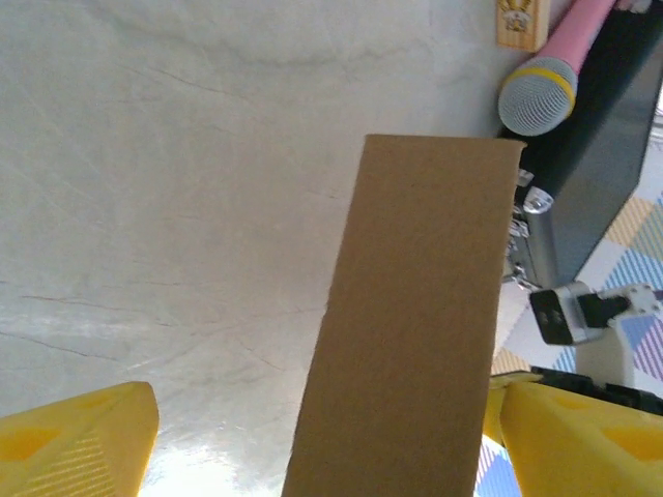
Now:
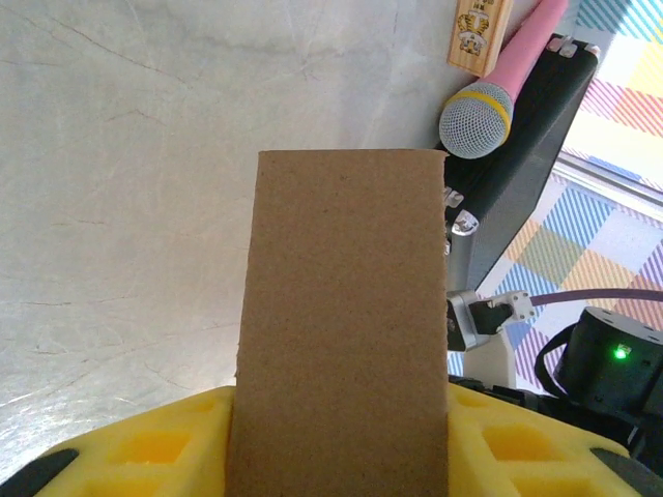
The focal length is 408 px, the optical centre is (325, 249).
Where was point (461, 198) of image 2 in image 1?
[531, 176]
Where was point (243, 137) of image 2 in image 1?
[301, 138]
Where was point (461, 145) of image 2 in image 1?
[522, 123]
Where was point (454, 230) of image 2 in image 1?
[527, 209]
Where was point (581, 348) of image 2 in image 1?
moved
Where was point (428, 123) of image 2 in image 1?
[484, 106]
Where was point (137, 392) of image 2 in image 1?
[236, 368]
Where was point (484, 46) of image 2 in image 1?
[529, 21]
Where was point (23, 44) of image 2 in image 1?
[133, 88]
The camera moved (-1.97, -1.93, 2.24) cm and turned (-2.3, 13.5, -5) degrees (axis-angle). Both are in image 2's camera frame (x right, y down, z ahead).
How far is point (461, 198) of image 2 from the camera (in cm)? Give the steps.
Same point in image 1: (531, 176)
Lens distortion: small
Without the rotation = (531, 176) rotated by (2.3, -13.5, 5) degrees = (428, 179)
Parallax in x = 428 - 461 = -33 px
Pixels from centre = 428 - 325 = 103 px
Depth = (focal length · move right - pixels from centre · move ahead) / parallax = (408 · (-1.97) - 103 · 2.24) / (-33) = (-803.76 - 230.72) / (-33) = -1034.48 / (-33) = 31.3 cm
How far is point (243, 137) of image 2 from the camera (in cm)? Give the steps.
Same point in image 1: (301, 138)
Lens distortion: small
Without the rotation = (301, 138) rotated by (2.3, -13.5, 5) degrees = (212, 109)
Parallax in x = 212 - 243 = -31 px
Pixels from centre = 212 - 325 = -113 px
Depth = (focal length · move right - pixels from centre · move ahead) / parallax = (408 · (-1.97) - (-113) · 2.24) / (-31) = (-803.76 - (-253.12)) / (-31) = -550.64 / (-31) = 17.8 cm
